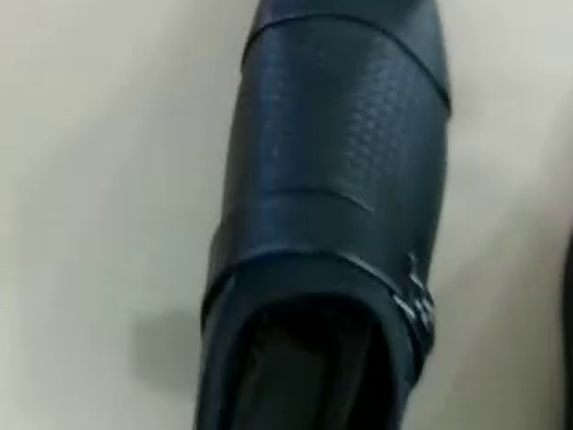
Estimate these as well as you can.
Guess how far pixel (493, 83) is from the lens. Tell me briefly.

Pixel (493, 83) has a depth from the camera of 286 mm.

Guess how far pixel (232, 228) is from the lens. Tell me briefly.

Pixel (232, 228) has a depth from the camera of 209 mm.

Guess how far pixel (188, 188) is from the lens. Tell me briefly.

Pixel (188, 188) has a depth from the camera of 278 mm.

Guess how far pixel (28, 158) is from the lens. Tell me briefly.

Pixel (28, 158) has a depth from the camera of 273 mm.

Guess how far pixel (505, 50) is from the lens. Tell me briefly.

Pixel (505, 50) has a depth from the camera of 286 mm.

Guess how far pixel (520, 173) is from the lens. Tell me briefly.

Pixel (520, 173) has a depth from the camera of 288 mm.

